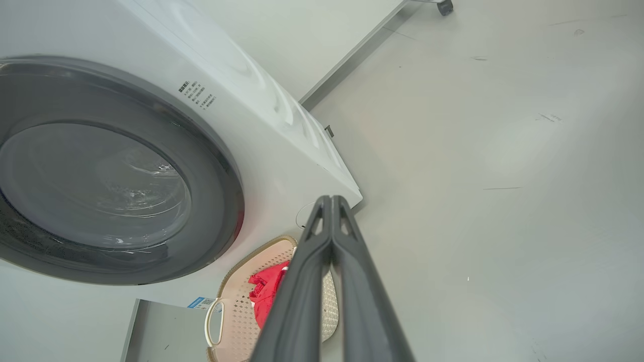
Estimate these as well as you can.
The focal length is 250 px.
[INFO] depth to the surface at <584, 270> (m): 0.299
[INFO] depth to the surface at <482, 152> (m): 0.472
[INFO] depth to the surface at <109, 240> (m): 0.510
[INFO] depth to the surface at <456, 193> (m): 0.470
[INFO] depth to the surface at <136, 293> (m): 0.596
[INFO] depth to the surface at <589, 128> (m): 0.367
